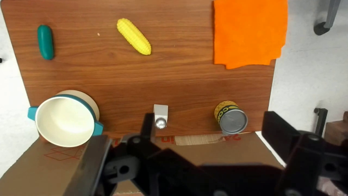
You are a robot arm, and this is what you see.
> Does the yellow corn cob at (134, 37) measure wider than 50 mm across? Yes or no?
no
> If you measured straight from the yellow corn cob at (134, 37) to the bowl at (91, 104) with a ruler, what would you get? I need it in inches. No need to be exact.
7 in
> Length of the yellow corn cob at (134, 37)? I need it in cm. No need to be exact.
9 cm
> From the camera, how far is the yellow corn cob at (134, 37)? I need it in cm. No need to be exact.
41 cm
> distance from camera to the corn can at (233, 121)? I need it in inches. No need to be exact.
18 in
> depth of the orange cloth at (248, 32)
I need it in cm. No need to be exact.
44 cm
